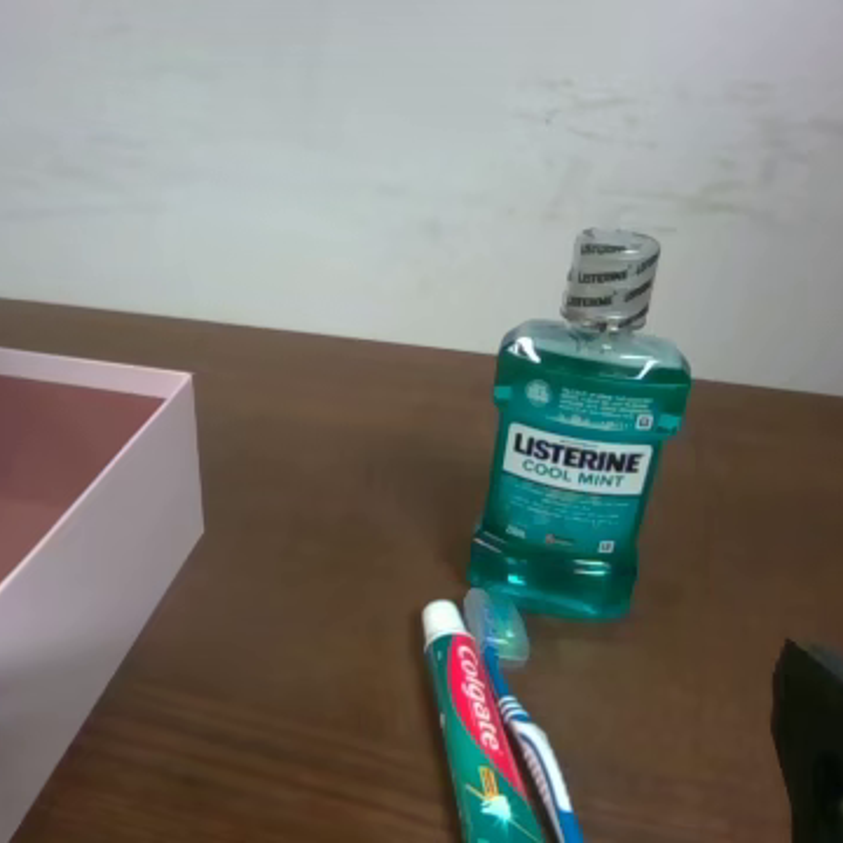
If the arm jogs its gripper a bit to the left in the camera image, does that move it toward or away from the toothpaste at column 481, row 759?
Away from

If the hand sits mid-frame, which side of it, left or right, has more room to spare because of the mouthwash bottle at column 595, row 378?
Left

